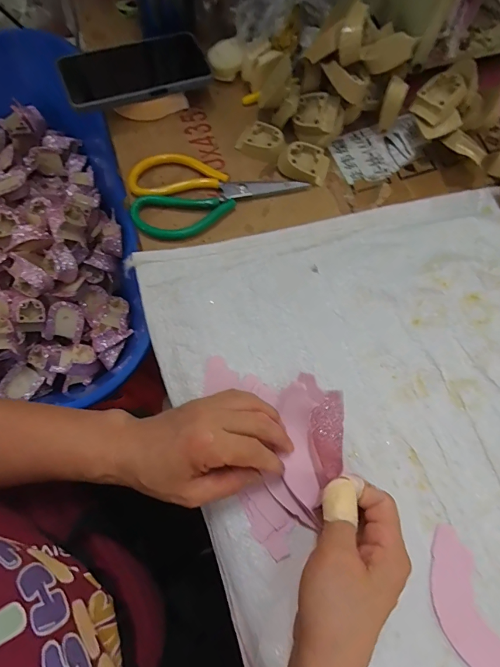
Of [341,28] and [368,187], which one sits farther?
[368,187]

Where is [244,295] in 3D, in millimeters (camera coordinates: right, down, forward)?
(-6, -39, 398)

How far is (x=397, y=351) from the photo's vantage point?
1.265 feet

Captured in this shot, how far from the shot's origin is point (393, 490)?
13.61 inches

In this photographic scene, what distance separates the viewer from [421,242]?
0.416 metres

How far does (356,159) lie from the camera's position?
45.1 centimetres

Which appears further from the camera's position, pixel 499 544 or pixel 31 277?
pixel 31 277

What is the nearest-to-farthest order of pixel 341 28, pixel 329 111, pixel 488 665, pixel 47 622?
pixel 47 622 < pixel 488 665 < pixel 341 28 < pixel 329 111

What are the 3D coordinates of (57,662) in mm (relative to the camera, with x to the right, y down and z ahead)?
(-87, 149, 176)

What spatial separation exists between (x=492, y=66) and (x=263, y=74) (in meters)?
0.304

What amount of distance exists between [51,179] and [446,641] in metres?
0.752

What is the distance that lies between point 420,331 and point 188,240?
25.5cm

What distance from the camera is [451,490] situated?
34.4 cm

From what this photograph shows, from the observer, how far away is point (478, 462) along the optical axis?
1.154ft

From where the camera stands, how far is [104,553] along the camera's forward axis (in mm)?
318

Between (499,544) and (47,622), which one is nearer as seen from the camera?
(47,622)

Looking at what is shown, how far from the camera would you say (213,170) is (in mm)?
428

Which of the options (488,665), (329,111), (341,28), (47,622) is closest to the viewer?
(47,622)

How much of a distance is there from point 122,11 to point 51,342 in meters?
0.451

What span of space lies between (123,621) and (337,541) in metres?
0.178

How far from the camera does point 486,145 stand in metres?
0.459

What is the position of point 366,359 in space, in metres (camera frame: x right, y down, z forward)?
(0.115, 0.026, 0.382)

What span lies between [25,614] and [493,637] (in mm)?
346
